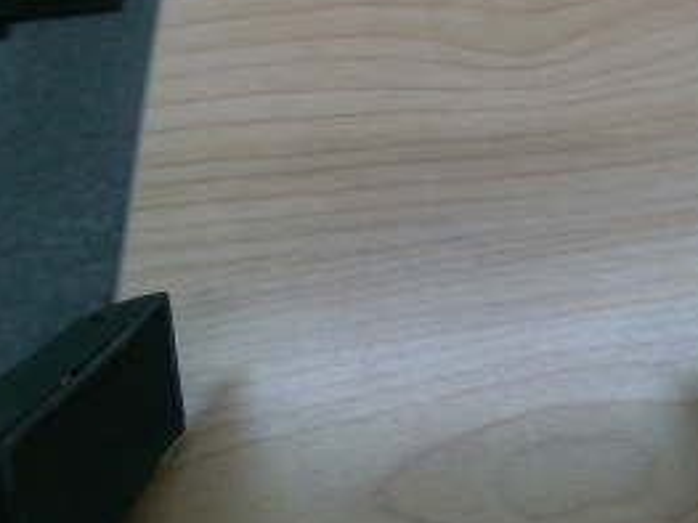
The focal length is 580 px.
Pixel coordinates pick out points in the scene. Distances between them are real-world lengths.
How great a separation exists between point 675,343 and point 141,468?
0.293 ft

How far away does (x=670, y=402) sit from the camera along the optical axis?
0.093m

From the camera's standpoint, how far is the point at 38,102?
115.8 cm

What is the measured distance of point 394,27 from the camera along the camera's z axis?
14.5cm

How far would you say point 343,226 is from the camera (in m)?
0.119

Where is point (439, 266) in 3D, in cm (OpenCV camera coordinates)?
(1.8, 0.1, 11.2)

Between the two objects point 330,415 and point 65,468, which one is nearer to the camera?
point 65,468

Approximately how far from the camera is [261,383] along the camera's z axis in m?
0.105

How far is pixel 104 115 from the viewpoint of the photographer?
44.04 inches

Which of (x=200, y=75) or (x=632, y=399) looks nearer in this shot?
(x=632, y=399)

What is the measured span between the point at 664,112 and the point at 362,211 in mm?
72

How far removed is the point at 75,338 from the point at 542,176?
91 millimetres

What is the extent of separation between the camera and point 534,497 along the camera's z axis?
89mm

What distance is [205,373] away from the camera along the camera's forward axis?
107mm

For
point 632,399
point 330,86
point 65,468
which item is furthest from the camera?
point 330,86

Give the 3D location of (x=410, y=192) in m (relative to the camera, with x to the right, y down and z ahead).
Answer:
(0.013, -0.014, 0.121)

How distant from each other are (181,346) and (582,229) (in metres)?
0.081

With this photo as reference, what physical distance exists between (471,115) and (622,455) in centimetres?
7.8

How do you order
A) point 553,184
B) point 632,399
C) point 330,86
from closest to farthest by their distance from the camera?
point 632,399 < point 553,184 < point 330,86

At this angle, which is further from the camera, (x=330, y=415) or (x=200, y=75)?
(x=200, y=75)

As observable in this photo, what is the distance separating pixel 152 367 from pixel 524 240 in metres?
0.072

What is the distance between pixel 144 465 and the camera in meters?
0.078

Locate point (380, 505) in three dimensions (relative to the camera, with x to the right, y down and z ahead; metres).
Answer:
(0.005, 0.040, 0.092)
